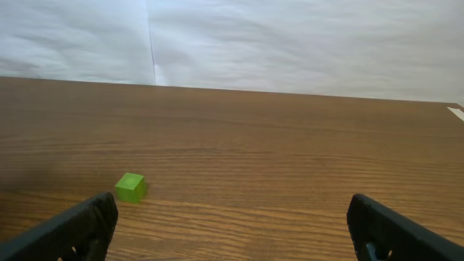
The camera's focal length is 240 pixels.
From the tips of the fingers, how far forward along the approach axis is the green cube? 13.1cm.
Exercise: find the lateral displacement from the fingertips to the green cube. Left 13.5cm.
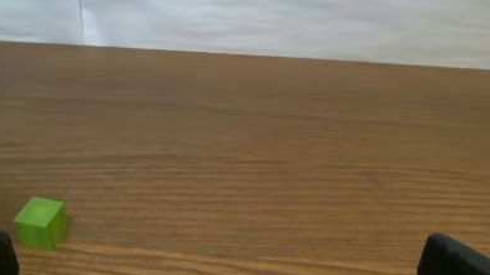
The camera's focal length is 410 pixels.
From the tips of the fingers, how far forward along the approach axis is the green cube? 13.6cm.
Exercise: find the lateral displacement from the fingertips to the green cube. Left 13.7cm.
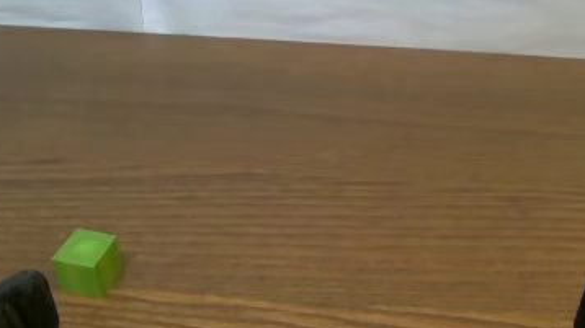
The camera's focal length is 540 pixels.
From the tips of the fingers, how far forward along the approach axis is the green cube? 13.3cm.
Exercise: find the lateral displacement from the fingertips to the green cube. Left 13.6cm.
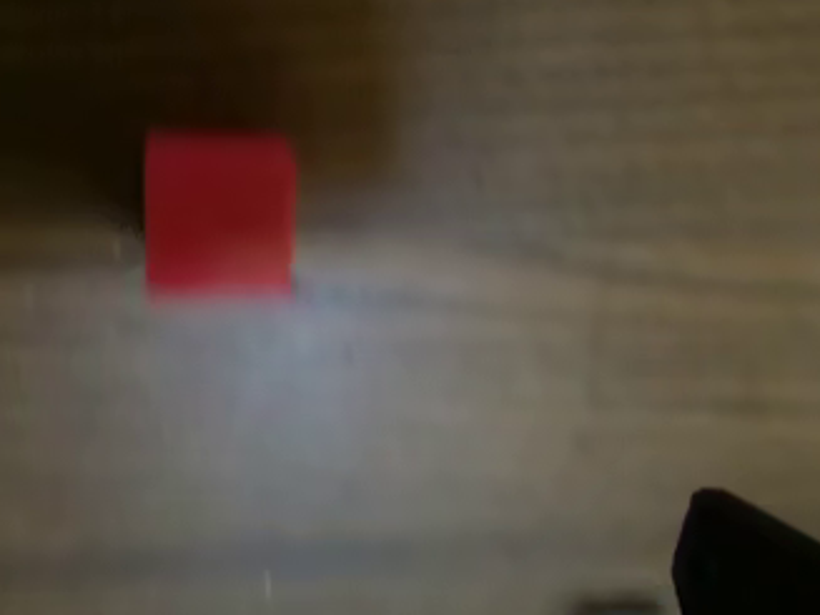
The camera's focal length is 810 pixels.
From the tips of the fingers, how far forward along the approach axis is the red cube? 6.0cm.
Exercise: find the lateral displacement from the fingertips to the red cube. Left 1.6cm.
